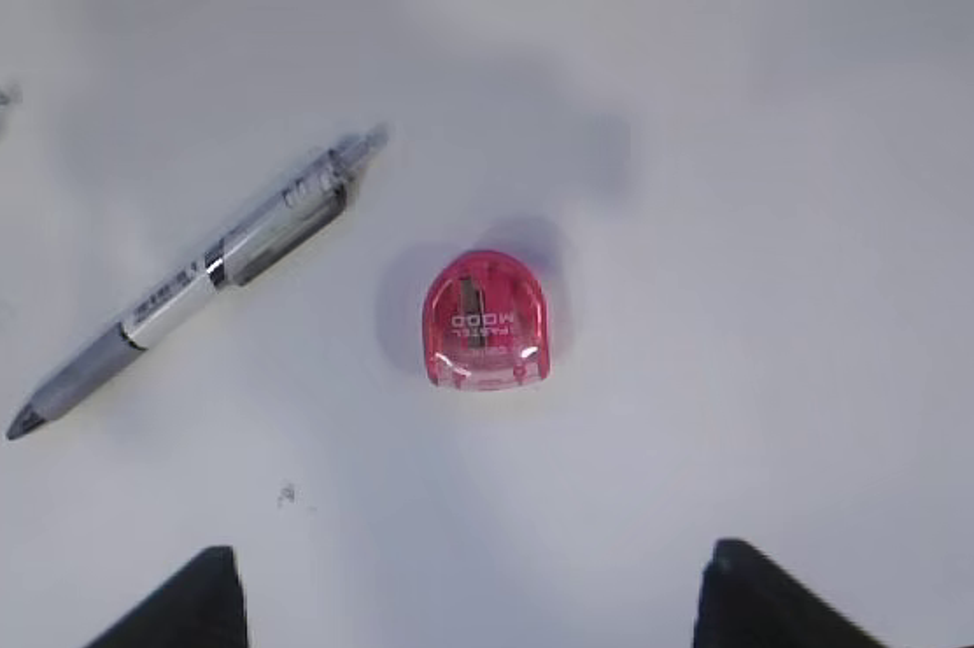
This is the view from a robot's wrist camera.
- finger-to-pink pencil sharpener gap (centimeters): 13.0
